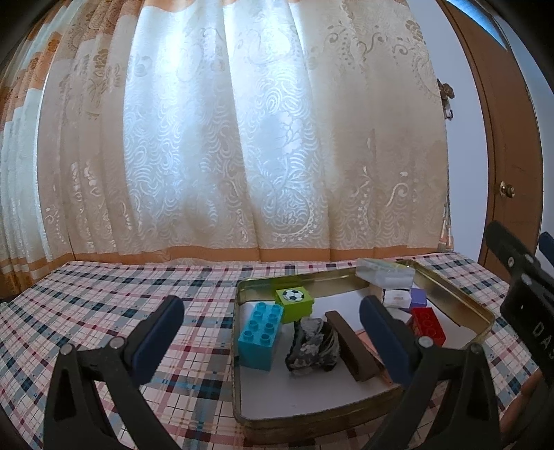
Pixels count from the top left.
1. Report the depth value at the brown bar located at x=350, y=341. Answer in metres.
The brown bar located at x=350, y=341 has a depth from the camera of 0.182 m.
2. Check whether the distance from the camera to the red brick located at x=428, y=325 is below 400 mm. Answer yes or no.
yes
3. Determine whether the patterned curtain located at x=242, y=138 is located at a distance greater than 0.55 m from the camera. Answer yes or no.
no
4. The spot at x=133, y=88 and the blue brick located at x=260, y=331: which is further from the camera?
Of the spot at x=133, y=88 and the blue brick located at x=260, y=331, the more remote from the camera is the spot at x=133, y=88.
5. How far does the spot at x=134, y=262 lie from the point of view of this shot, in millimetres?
The spot at x=134, y=262 sits 431 mm from the camera.
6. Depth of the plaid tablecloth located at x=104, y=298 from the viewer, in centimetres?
The depth of the plaid tablecloth located at x=104, y=298 is 29.8 cm.
